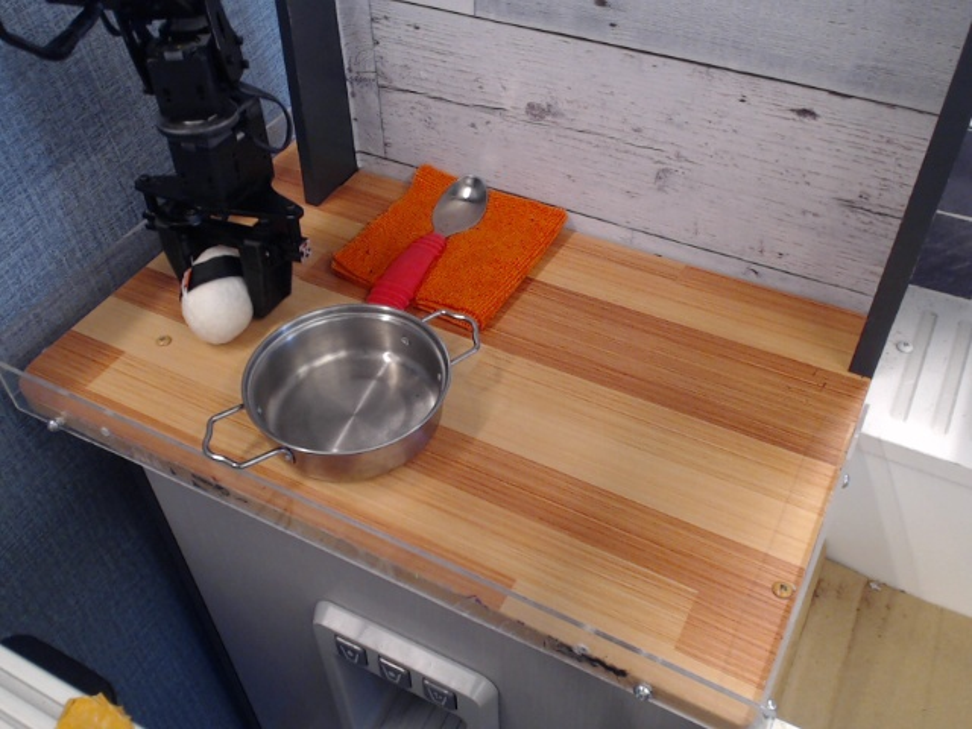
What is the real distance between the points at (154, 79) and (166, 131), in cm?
2.4
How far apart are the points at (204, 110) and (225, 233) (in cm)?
7.1
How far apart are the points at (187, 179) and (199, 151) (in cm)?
2.2
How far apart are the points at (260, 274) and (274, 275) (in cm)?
2.1
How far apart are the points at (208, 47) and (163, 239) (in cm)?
11.3
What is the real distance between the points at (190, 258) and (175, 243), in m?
0.015
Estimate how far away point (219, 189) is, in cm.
46.3
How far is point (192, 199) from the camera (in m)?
0.474
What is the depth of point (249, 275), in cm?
48.7
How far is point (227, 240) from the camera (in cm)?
49.2
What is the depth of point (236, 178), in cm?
47.2
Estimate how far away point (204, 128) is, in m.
0.439
